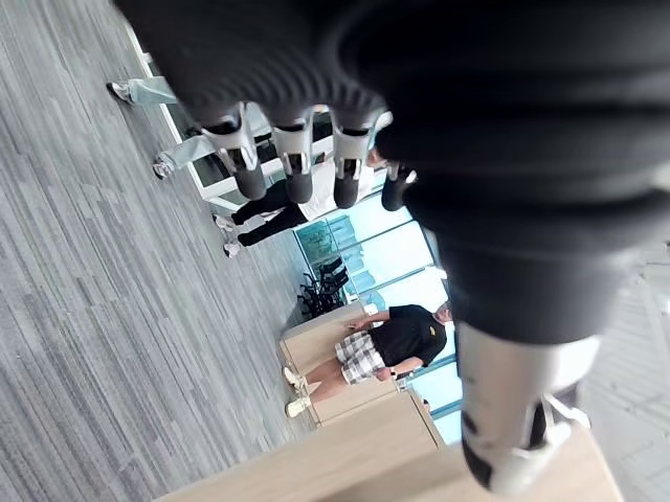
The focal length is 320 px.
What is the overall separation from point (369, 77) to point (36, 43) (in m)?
1.93

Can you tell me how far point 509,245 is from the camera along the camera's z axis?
5.6 centimetres

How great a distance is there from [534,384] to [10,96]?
162.3 cm

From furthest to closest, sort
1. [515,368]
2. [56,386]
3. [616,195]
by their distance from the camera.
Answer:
1. [56,386]
2. [515,368]
3. [616,195]

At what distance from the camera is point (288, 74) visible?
0.07 m

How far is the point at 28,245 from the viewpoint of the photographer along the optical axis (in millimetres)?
906

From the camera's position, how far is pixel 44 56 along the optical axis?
128.8cm

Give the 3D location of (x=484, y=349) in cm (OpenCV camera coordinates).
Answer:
(3.3, 2.2, 7.4)

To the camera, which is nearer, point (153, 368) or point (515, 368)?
point (515, 368)

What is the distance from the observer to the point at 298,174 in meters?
0.17

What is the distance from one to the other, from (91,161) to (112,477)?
1199 mm

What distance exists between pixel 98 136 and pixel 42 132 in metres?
0.34

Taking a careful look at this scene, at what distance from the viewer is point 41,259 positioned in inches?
36.54

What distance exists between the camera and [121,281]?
121.9 centimetres

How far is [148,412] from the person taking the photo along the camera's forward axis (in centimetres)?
107.5

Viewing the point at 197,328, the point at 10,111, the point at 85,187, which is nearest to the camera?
the point at 10,111

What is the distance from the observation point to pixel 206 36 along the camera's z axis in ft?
0.21

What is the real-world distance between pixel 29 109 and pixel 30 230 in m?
0.52

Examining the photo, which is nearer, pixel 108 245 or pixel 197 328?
pixel 108 245

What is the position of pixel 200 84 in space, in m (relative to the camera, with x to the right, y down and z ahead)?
(-0.035, -0.043, 0.079)

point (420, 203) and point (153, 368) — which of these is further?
point (153, 368)

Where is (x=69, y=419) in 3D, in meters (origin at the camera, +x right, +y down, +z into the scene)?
(-0.706, 0.421, 0.812)

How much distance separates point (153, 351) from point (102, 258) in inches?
15.61
